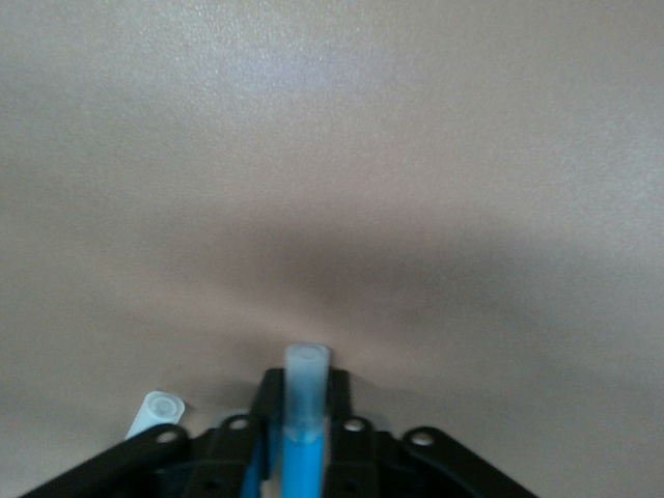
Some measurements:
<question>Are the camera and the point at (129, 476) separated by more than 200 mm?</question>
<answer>no</answer>
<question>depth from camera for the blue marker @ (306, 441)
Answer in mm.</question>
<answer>146 mm</answer>
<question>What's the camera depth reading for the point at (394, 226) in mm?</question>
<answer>145 mm</answer>
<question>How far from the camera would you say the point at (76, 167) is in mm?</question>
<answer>142 mm</answer>
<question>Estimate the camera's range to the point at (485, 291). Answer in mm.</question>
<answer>150 mm</answer>
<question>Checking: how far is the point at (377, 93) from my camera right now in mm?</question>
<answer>135 mm</answer>
